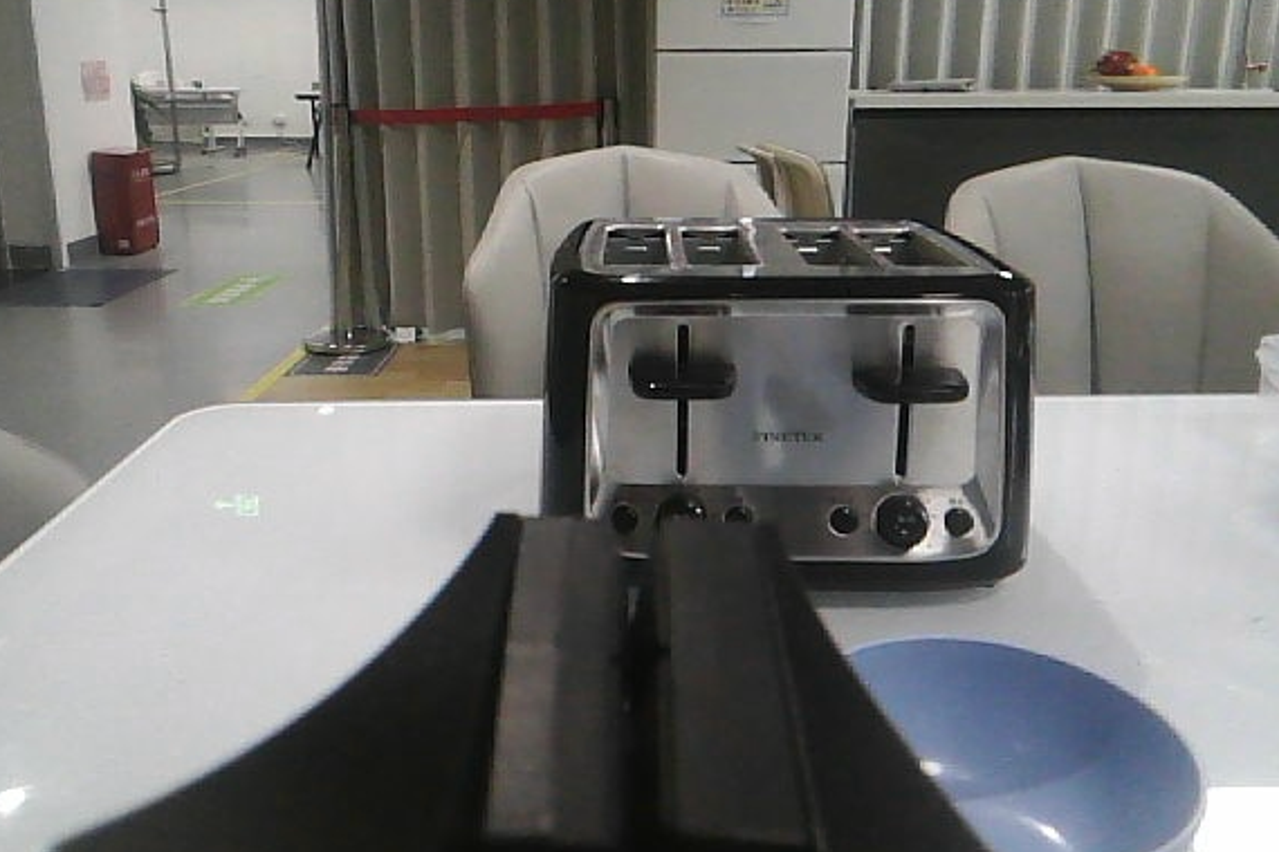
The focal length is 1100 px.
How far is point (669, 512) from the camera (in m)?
0.572
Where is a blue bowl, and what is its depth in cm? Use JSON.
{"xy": [1071, 779], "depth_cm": 41.1}
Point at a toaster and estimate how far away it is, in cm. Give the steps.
Pixel: (817, 380)
Edge pixels: (546, 395), (1028, 408)
Size in the image = sqrt((1028 - 546)^2 + (408 - 395)^2) = 482 px
True size: about 24.8 cm
Depth = focal length * true size / size in the image = 1100 * 24.8 / 482 = 56.6 cm
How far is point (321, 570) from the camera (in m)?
0.626
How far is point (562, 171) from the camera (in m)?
1.481
